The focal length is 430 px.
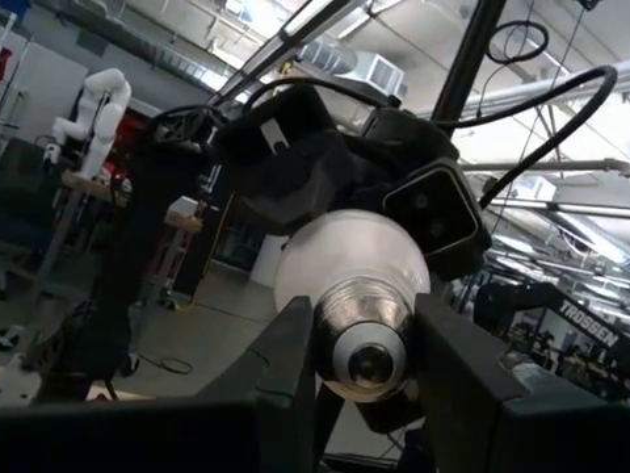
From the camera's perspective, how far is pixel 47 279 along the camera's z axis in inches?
105.44

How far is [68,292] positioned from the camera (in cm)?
276.1

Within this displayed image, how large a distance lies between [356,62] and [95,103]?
2.130 meters

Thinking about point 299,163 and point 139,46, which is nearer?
point 299,163

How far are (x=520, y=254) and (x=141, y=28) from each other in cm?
500.4

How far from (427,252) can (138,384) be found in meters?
2.670

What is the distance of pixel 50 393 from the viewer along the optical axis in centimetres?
52.0

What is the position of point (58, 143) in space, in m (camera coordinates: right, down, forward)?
(-1.452, -0.525, 2.436)

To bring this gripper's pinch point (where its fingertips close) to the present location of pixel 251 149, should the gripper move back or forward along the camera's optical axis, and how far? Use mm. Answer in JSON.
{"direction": "forward", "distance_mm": 123}

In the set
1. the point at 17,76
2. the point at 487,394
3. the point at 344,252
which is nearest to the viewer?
the point at 487,394

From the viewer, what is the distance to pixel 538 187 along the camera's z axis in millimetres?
4853

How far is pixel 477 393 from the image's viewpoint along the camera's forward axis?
64 millimetres

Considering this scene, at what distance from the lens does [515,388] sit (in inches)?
2.38

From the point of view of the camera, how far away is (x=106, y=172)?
252.1 cm

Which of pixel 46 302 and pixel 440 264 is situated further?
pixel 46 302

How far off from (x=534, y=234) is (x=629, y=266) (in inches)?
43.63

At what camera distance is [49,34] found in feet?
13.738

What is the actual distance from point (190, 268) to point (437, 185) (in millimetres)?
4271

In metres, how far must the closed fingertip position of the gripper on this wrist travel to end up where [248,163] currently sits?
0.143

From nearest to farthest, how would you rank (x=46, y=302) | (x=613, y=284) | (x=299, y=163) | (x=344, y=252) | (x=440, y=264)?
1. (x=344, y=252)
2. (x=299, y=163)
3. (x=440, y=264)
4. (x=46, y=302)
5. (x=613, y=284)

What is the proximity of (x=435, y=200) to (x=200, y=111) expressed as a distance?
1.110ft

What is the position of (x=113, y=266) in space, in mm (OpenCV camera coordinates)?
(-245, 36, 522)

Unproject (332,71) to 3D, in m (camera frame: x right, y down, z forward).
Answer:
(0.157, -1.429, 3.687)

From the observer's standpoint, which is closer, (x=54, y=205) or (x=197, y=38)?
(x=54, y=205)

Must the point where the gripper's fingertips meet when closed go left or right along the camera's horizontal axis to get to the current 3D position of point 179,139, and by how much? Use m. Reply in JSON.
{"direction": "left", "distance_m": 0.170}

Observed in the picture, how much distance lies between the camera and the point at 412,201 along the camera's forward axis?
0.244 m

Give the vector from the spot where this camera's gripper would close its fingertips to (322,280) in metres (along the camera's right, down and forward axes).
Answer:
(-0.011, -0.008, 0.004)
